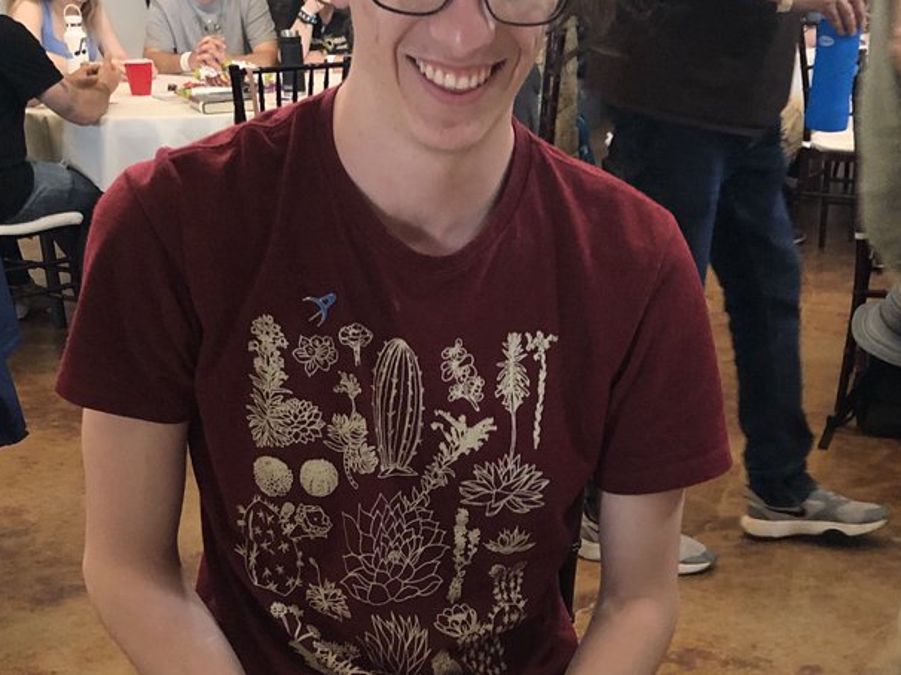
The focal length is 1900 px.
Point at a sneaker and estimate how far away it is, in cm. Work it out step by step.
Location: (812, 518)
Edges: (742, 519), (888, 513)
Size in pixels = sqrt((888 - 742)^2 + (519 - 513)^2) = 146 px
Actual size: about 25.0 cm
Distance = focal length * actual size / size in pixels = 1900 * 25.0 / 146 = 325.3 cm
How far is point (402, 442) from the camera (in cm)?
140.1
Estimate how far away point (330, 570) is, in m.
1.437
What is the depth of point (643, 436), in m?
1.449
